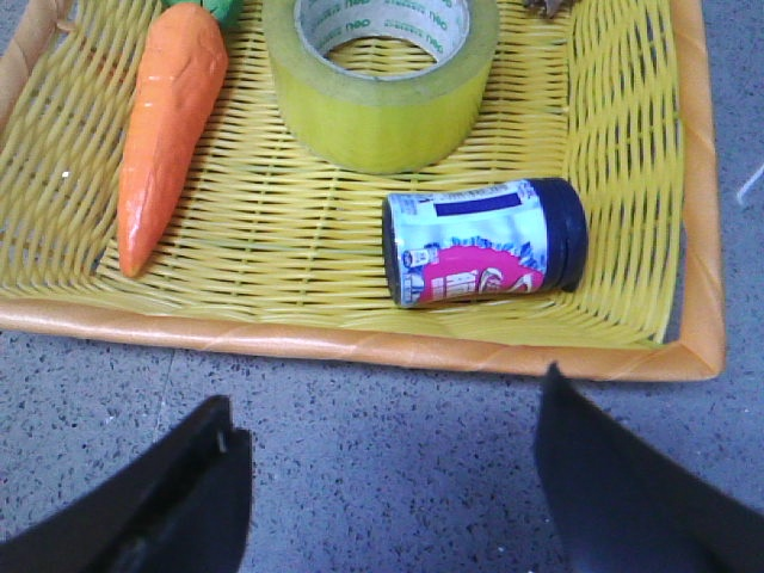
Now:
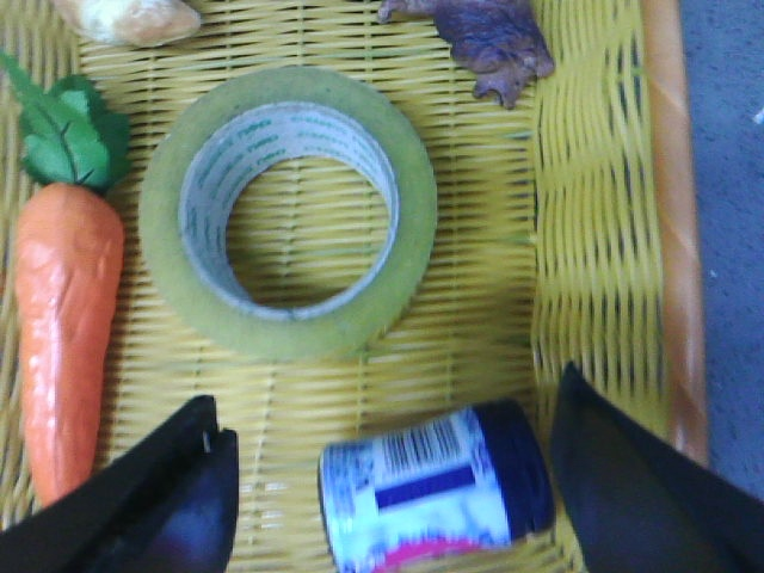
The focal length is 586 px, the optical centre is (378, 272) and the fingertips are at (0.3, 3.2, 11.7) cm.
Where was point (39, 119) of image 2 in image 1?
out of view
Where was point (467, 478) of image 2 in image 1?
[514, 202]
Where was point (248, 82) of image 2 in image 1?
out of view
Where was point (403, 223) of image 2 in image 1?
[472, 32]
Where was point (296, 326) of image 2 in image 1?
[380, 84]
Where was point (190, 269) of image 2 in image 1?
[299, 41]
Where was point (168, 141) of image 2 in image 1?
out of view
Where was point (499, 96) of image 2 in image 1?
[544, 5]
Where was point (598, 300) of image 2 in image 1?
[623, 120]
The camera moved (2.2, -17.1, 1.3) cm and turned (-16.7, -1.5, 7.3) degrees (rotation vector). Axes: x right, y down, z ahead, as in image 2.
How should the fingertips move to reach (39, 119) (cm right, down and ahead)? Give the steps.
In image 1: out of view, so can't triangulate
Estimated depth ~ 24.6 cm
Right of the camera ~ -14.0 cm
Down from the camera ~ -6.3 cm
From the fingertips = (right, down, depth) - fingertips = (-14.0, -6.3, 24.6) - (0.3, 3.2, 11.7) = (-14.3, -9.5, 12.9) cm
If I closed now, would that point be between the fingertips? no
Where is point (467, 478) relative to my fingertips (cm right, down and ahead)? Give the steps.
In image 1: (514, 202)
Lens distortion: small
With the camera's turn undone = (514, 202) rotated by (16.7, 1.5, -7.3) degrees = (520, -4)
Parallax in y = -4 - 478 = -482 px
Pixels from centre = -4 - 272 = -276 px
Depth = (focal length * move down - pixels from centre * move ahead) / parallax = (586 * (-17.1) - (-276) * 1.3) / (-482) = (-10020.6 - (-358.8)) / (-482) = -9661.8 / (-482) = 20.0 cm
Right of the camera = (x - centre x) * depth / focal length = (467 - 378) * 20.0 / 586 = 3.0 cm
Down from the camera = (y - centre y) * depth / focal length = (478 - 272) * 20.0 / 586 = 7.0 cm
From the fingertips = (right, down, depth) - fingertips = (3.0, 7.0, 20.0) - (0.3, 3.2, 11.7) = (2.7, 3.8, 8.3) cm
If I closed now, would that point be between the fingertips? no
